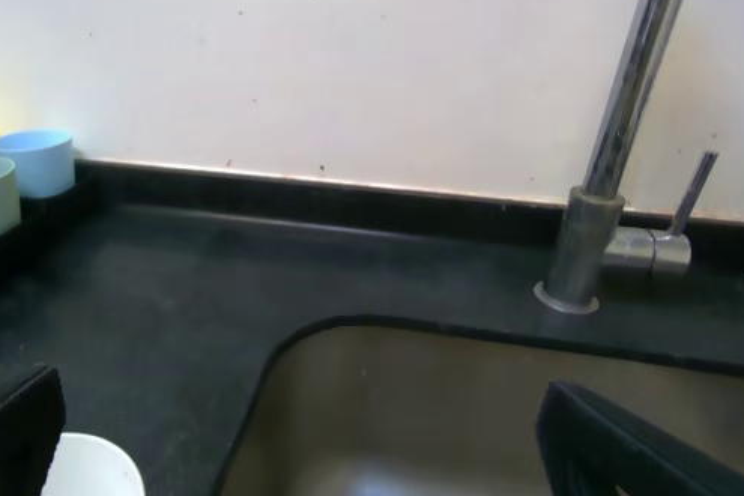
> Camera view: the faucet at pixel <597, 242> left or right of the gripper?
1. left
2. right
2
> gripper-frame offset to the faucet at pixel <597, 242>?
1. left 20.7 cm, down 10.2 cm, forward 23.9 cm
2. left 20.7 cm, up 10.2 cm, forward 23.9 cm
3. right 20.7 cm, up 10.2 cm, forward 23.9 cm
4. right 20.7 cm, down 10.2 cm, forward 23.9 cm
4
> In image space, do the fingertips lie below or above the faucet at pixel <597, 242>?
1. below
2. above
1
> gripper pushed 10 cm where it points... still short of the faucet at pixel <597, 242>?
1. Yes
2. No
1
